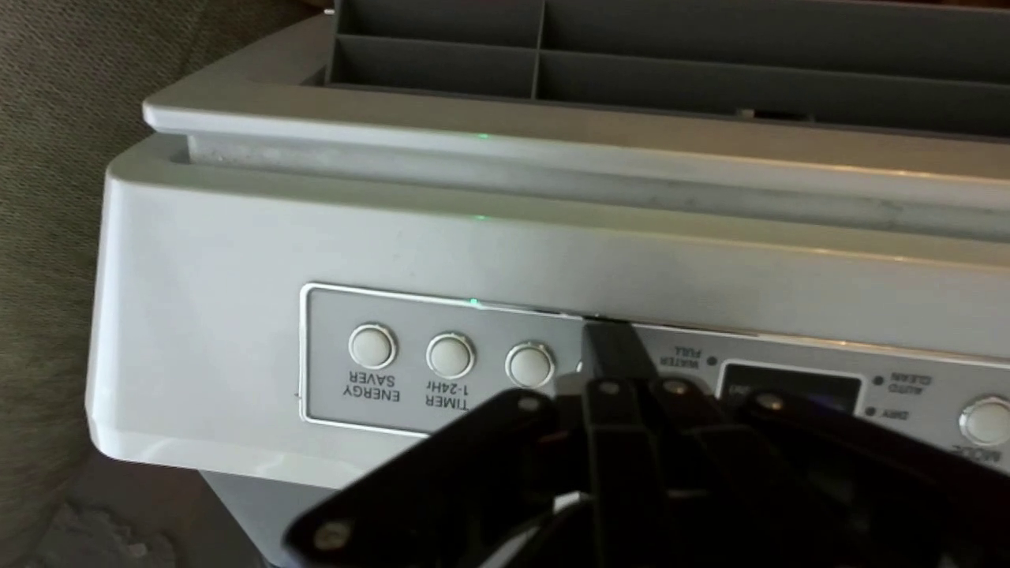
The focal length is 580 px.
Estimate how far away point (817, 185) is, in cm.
17.3
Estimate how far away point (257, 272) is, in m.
0.188
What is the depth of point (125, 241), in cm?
19.3
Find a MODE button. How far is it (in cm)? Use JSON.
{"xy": [988, 420], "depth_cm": 17.2}
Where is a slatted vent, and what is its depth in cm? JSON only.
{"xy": [671, 71], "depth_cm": 21.5}
